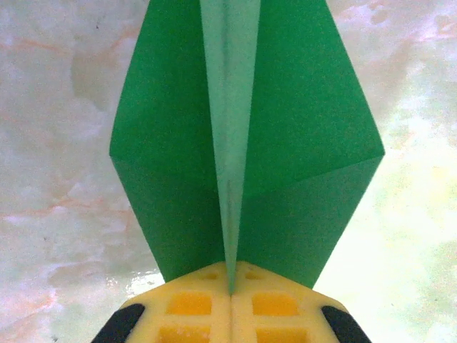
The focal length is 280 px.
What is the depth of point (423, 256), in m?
0.13
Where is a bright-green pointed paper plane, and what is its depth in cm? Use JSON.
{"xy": [265, 171], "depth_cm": 7.4}
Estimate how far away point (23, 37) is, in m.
0.10
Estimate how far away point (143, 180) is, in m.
0.07
